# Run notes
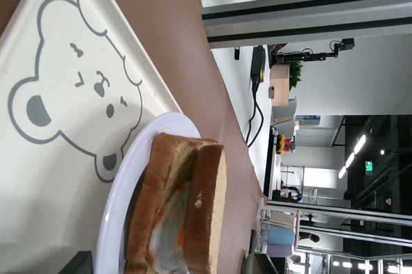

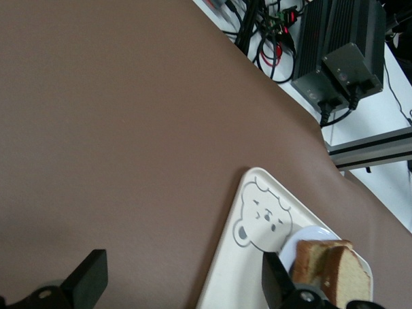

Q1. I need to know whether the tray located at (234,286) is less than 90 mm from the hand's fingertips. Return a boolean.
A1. False

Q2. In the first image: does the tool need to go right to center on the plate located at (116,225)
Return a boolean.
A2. False

